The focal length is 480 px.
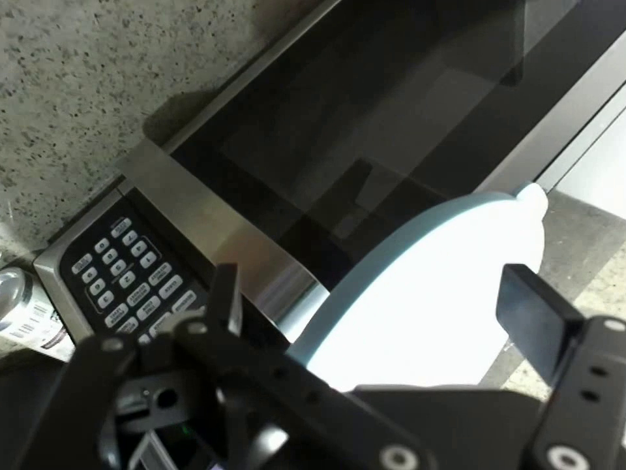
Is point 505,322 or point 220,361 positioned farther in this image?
point 505,322

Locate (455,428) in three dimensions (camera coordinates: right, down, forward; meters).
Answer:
(0.026, 0.035, 0.088)

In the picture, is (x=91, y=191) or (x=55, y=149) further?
(x=91, y=191)

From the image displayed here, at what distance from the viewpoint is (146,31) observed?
0.370 meters

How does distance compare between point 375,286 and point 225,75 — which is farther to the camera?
point 225,75

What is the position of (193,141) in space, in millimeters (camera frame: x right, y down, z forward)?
(-97, -76, 382)

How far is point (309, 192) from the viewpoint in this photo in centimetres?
31.1

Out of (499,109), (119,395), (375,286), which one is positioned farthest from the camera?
(499,109)

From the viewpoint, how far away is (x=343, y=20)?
0.425 meters

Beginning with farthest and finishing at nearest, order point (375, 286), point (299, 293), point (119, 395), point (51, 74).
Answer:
point (51, 74), point (299, 293), point (375, 286), point (119, 395)

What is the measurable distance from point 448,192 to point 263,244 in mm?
109

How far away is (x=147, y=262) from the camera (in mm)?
319

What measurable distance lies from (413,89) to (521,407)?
27.8cm

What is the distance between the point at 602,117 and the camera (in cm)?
28.2

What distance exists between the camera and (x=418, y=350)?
9.53 inches

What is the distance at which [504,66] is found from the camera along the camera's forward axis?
317 mm

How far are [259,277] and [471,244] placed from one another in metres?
0.101

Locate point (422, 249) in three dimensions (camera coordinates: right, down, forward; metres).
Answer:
(0.044, 0.006, 0.197)

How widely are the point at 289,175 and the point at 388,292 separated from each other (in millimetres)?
154

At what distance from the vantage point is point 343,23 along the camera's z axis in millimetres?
421

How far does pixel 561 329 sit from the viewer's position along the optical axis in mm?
130

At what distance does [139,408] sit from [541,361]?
108 millimetres

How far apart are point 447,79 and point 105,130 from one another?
0.879ft
